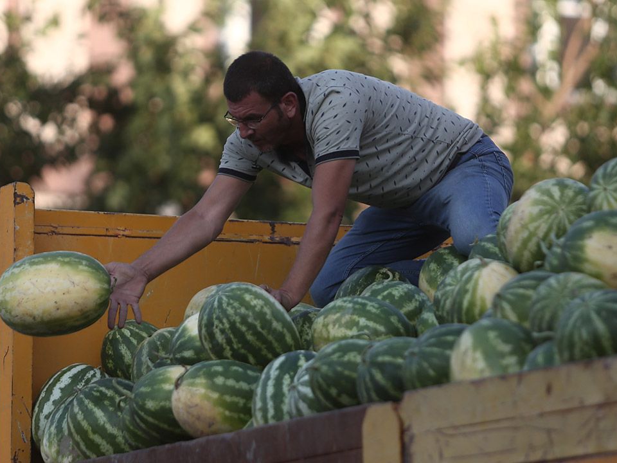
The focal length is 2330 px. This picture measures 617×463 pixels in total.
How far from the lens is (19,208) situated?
8.25 m

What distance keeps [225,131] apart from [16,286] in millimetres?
16368

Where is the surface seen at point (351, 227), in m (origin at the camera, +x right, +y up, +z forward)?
(0.19, 0.02, 10.33)

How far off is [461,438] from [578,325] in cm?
42

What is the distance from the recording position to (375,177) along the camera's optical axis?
922cm

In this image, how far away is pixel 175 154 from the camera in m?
23.7

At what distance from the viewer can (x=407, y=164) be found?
9.24m

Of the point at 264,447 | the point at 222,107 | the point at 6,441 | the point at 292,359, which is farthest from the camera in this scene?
the point at 222,107

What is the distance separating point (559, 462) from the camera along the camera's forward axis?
3.78 m

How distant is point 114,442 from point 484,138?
10.3 ft

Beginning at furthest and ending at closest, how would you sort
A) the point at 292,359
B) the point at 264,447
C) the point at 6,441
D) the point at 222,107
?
1. the point at 222,107
2. the point at 6,441
3. the point at 292,359
4. the point at 264,447

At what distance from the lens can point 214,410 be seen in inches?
248

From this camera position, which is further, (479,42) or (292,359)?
(479,42)

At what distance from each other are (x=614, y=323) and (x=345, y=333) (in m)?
2.27

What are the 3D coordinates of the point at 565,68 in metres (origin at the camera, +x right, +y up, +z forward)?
(2.85, 1.80, 25.91)

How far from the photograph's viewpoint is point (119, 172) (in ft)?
80.2

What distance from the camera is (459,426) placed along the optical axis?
410 centimetres

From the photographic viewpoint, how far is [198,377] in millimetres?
6516

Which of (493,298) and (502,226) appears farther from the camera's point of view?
(502,226)

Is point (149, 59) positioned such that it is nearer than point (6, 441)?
No

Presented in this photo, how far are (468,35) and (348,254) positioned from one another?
73.0ft

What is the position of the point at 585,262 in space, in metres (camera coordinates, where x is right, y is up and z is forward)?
(0.62, -0.07, 5.27)

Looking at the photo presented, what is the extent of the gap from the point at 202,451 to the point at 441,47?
2604cm
